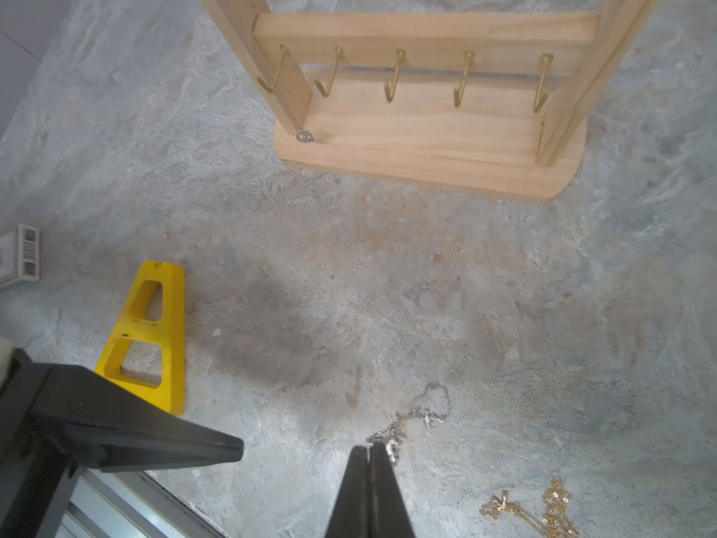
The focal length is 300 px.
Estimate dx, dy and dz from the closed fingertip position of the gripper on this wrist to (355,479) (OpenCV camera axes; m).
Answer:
(-0.004, -0.005, -0.017)

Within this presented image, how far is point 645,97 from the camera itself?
231 mm

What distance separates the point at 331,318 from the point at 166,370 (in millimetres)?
155

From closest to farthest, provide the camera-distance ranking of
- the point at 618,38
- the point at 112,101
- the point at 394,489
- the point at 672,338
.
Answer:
1. the point at 394,489
2. the point at 618,38
3. the point at 672,338
4. the point at 112,101

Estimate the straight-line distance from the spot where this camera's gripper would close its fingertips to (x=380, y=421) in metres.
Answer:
0.148

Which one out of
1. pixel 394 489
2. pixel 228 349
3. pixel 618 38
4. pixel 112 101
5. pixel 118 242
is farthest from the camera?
pixel 112 101

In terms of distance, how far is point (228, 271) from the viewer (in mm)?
294

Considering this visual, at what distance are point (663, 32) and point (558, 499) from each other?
1.093 feet

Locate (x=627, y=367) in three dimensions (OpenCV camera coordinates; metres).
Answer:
(0.183, 0.063, 0.197)

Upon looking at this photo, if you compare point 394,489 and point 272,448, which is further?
point 272,448

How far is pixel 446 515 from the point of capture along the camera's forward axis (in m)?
0.204

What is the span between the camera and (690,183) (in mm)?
211

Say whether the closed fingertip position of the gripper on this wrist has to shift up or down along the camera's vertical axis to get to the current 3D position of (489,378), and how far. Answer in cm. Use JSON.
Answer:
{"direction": "down", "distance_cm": 2.0}

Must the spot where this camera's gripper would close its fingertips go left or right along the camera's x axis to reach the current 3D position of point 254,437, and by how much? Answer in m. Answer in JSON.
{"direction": "left", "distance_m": 0.091}

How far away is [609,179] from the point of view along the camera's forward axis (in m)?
0.225

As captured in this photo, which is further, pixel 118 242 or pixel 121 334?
pixel 118 242

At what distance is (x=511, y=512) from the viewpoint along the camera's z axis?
0.639 feet

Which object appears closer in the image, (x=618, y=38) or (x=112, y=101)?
(x=618, y=38)

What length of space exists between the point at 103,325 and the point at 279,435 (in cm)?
22.8

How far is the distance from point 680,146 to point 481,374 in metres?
0.212

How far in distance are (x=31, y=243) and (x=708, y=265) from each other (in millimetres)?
642

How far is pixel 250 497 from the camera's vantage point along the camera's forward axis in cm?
24.2

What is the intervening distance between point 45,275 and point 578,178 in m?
0.553

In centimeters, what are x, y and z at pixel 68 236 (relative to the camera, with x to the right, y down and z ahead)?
(-33.6, -3.4, 36.2)

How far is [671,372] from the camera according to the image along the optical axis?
190mm

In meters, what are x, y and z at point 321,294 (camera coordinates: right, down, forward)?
(-0.032, 0.022, 0.264)

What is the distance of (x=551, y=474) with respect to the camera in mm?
194
